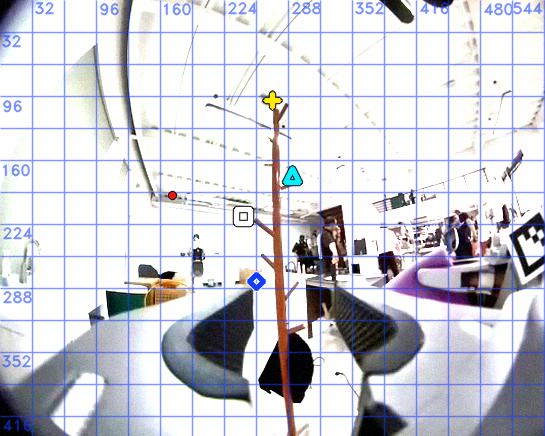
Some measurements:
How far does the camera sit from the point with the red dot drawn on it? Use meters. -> 4.45m
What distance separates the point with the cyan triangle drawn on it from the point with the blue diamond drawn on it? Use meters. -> 2.59m
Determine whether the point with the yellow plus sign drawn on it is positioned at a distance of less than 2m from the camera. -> Yes
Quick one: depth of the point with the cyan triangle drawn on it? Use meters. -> 3.35m
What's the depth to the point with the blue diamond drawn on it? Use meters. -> 3.56m
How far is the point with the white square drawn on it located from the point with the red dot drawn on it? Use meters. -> 2.42m
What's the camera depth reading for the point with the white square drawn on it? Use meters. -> 5.55m
